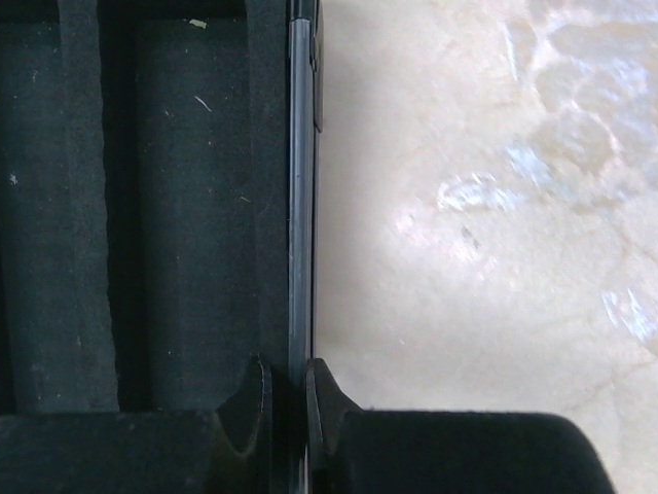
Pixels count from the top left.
Query: Let me know the depth of point (199,113).
A. 33 mm
B. 135 mm
C. 67 mm
Result: B. 135 mm
Query: How far from the camera would you say point (564,239) is?
A. 82 mm
B. 173 mm
Result: B. 173 mm
Query: I'm trying to figure out how much farther back point (343,40) is than point (190,92). Any idea?
A. 18 mm
B. 77 mm
C. 48 mm
D. 30 mm
Result: D. 30 mm
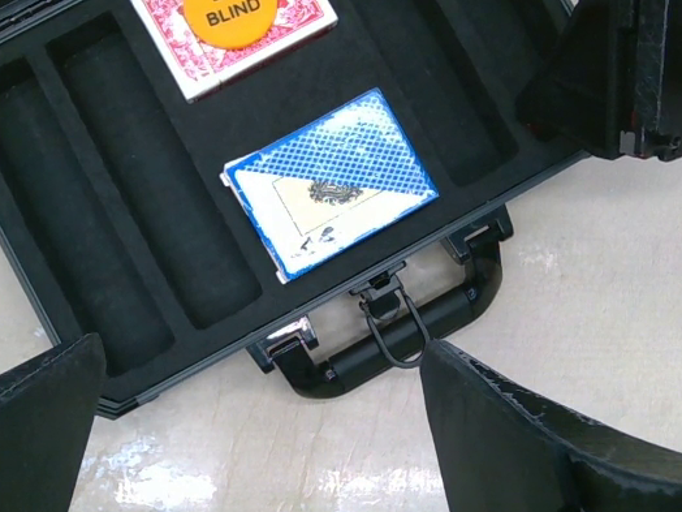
Query: Let me know the depth of point (413,38).
A. 570 mm
B. 328 mm
Result: B. 328 mm
Query: How far from the camera would you say point (434,457) is?
A. 137 mm
B. 352 mm
C. 220 mm
Result: B. 352 mm
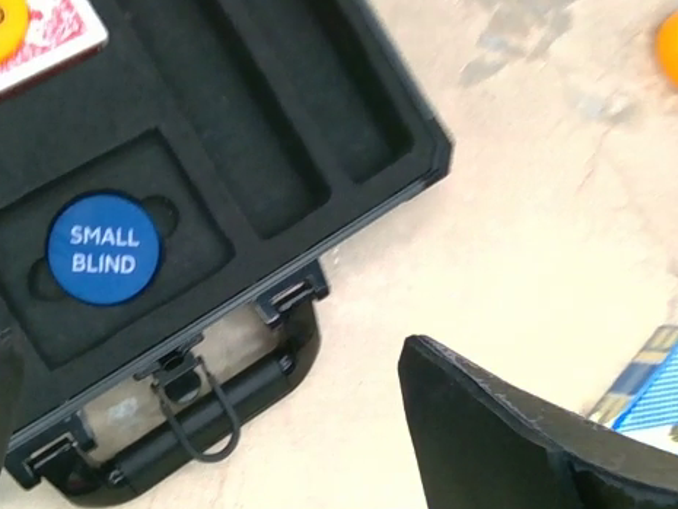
Query: Let me know the depth of point (455,320).
A. 370 mm
B. 579 mm
Result: A. 370 mm
Query: How far from the camera would you say point (652,486) is?
A. 70 mm
B. 268 mm
C. 137 mm
Result: A. 70 mm
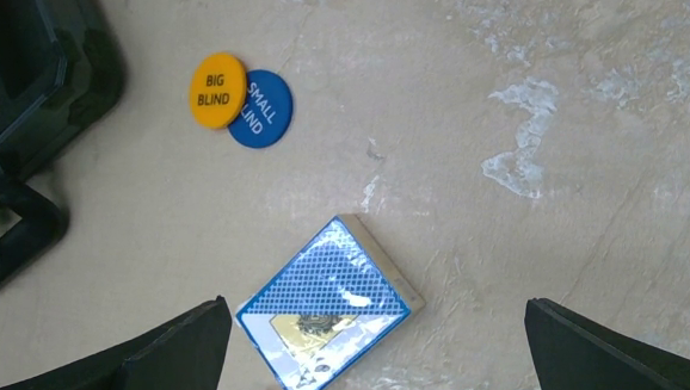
Query: Let me know the depth of point (202,166).
A. 187 mm
B. 349 mm
Result: B. 349 mm
Query: How far from the camera would you say point (55,379) is?
A. 88 mm
B. 184 mm
Result: A. 88 mm
